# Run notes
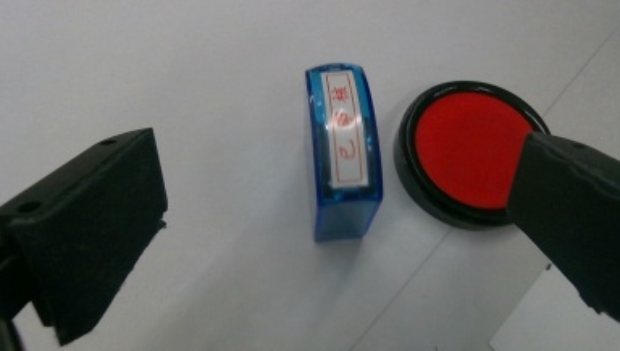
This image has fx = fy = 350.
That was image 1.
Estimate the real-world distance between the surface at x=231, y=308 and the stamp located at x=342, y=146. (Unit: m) 0.078
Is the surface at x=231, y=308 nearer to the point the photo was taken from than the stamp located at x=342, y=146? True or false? False
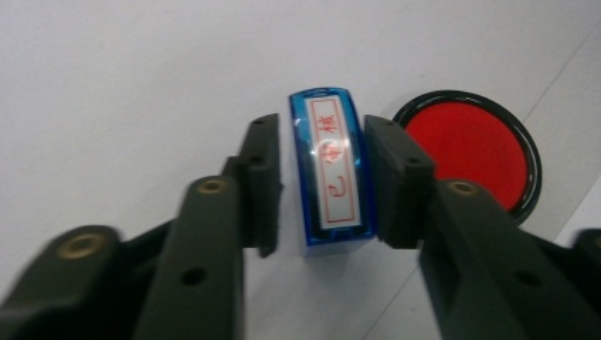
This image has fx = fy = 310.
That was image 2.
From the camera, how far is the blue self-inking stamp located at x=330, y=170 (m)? 0.096
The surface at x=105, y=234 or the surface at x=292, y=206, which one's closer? surface at x=105, y=234
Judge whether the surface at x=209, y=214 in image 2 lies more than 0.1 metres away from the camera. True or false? False
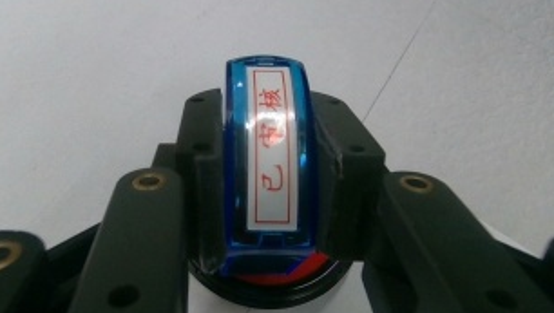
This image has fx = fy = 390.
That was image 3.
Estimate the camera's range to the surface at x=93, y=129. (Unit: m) 0.146
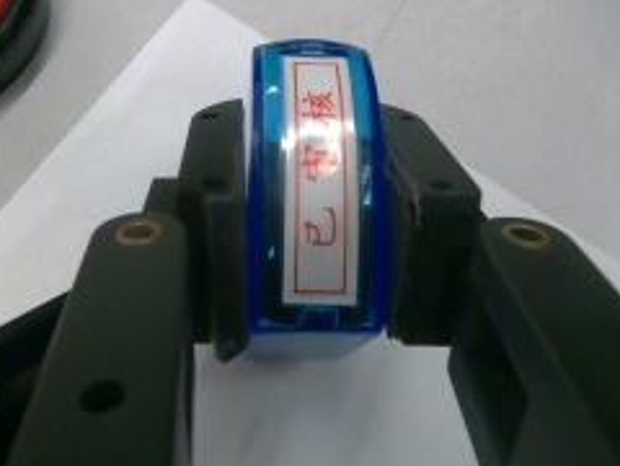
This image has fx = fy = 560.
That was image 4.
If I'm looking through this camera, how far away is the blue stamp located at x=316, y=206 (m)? 0.095
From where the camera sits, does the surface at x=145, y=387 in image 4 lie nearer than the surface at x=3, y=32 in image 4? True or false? True
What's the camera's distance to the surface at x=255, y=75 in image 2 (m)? 0.157
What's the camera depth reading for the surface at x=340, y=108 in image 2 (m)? 0.104
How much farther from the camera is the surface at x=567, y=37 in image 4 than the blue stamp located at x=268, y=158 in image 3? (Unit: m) 0.077
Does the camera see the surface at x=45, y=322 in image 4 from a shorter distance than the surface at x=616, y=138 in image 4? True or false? True
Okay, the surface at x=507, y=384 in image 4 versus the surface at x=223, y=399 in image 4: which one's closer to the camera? surface at x=507, y=384 in image 4
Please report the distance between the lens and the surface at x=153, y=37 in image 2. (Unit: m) 0.164
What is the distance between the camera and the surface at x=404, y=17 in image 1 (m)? 0.190
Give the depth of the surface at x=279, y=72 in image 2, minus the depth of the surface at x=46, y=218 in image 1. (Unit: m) 0.104
